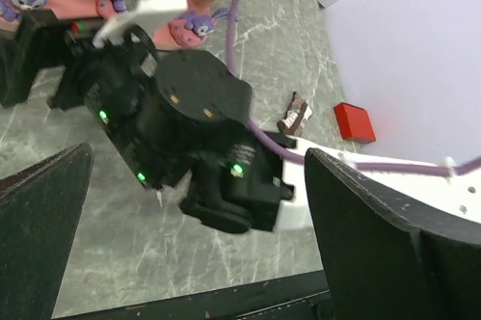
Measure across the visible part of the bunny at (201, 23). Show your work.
Physical span: about 4.5 cm
Opposite edges: (189, 11), (210, 33)
Span in pixels = sqrt((210 - 189)^2 + (33 - 11)^2) = 30 px
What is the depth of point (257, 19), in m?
0.79
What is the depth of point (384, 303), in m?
0.08
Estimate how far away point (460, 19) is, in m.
0.84
